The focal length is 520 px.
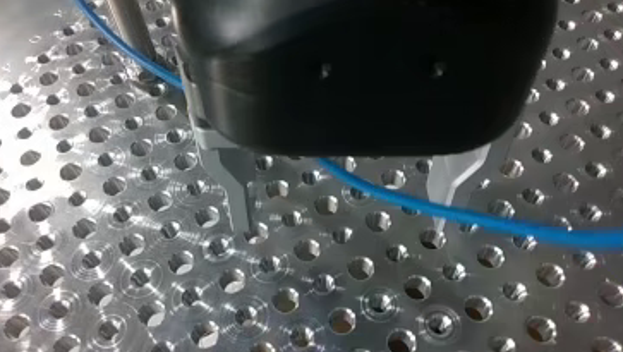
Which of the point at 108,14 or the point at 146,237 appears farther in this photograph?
the point at 108,14

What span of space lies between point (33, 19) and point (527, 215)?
0.804 feet

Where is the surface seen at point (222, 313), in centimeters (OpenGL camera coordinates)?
(-3.0, -4.6, -17.3)

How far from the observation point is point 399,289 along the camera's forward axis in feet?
0.575

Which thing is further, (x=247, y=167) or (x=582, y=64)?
(x=582, y=64)

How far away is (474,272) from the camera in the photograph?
17.8 cm

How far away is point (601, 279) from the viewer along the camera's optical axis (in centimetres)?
17.6

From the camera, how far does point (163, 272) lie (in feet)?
0.597

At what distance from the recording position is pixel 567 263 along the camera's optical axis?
0.588ft

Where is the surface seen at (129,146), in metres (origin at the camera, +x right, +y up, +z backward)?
(-0.075, 0.012, -0.214)

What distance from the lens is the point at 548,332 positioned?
16.7cm

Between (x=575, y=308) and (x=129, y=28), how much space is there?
195 mm

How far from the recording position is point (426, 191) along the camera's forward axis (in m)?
0.197

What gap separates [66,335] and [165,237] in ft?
0.149

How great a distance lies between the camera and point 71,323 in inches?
6.78

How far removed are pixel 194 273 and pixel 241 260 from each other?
17 mm

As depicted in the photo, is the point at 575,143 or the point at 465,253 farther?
the point at 575,143
